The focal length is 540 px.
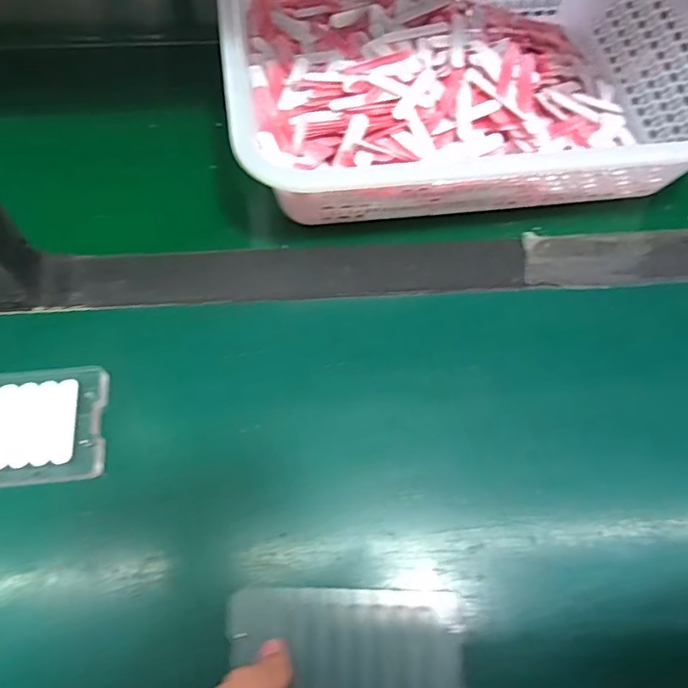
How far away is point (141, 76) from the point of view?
521mm

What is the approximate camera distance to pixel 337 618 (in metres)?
0.29

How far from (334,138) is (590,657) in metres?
0.35

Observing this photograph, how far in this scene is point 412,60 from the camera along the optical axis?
1.300 feet

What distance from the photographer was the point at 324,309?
18.90 inches

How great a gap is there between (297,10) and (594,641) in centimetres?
48.6

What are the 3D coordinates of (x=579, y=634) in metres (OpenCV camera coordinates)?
(0.129, 0.160, 0.307)

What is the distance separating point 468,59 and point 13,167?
0.35 metres

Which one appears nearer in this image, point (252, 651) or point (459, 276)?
point (252, 651)

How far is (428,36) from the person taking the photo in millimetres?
402

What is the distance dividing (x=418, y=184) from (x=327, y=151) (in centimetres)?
6.8

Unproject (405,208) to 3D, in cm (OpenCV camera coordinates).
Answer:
(4.3, -9.8, 39.2)

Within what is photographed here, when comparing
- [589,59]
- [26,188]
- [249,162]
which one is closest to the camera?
[249,162]

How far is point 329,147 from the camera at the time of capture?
1.243 ft

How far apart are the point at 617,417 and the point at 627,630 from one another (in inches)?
7.57

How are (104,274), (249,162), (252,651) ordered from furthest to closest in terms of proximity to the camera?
(104,274) → (249,162) → (252,651)

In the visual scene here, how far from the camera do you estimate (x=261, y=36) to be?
42.7 centimetres

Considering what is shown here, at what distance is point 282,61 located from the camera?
0.41 meters

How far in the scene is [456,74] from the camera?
395 mm

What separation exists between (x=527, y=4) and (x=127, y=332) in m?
0.47

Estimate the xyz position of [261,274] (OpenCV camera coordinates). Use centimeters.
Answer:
(-6.0, -5.0, 38.5)

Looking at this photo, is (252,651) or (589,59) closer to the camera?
(252,651)

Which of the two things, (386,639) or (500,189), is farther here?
(500,189)
